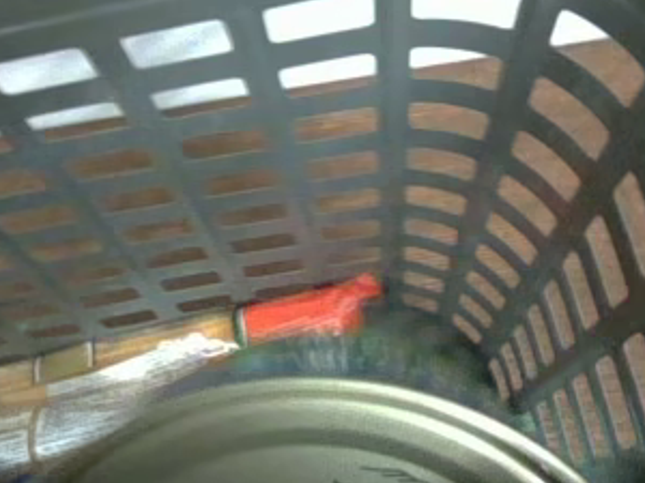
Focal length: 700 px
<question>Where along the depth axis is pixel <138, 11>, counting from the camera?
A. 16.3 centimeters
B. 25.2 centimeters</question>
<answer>A.</answer>
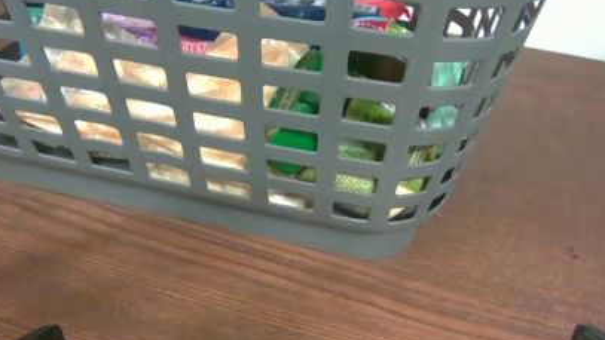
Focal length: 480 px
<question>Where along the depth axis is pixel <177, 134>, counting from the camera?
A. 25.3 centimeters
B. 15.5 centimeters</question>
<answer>A.</answer>
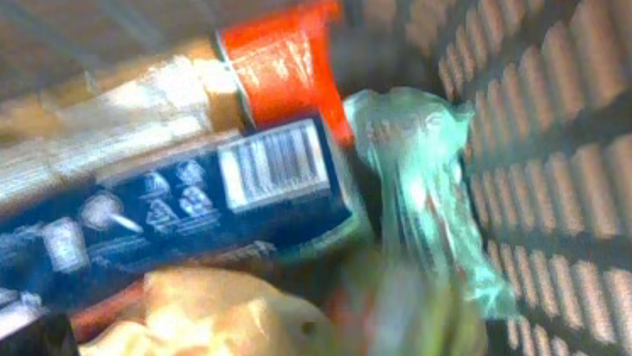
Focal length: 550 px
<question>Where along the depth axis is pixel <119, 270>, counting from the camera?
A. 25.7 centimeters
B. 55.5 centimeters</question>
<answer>A.</answer>
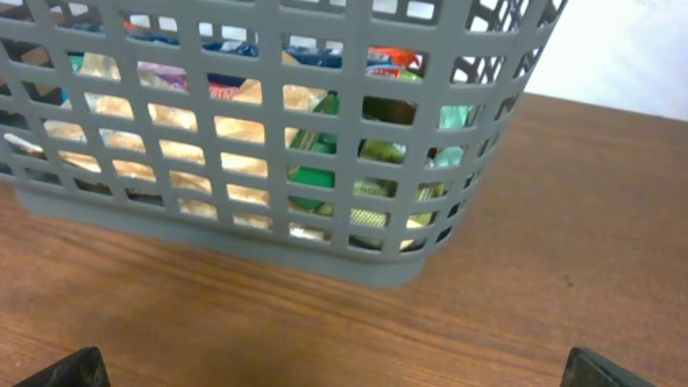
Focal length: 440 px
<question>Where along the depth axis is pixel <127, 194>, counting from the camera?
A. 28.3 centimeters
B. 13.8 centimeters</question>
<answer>A.</answer>
